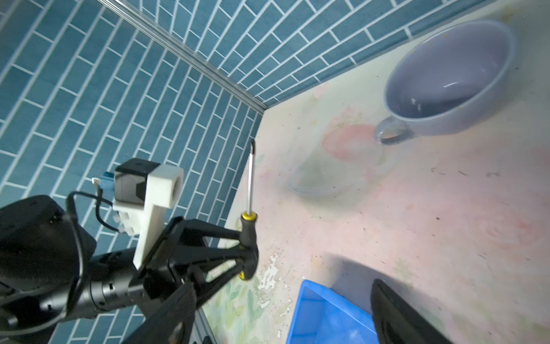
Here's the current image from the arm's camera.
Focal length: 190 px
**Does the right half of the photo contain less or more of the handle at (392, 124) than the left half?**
more

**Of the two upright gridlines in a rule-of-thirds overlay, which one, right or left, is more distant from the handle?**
left

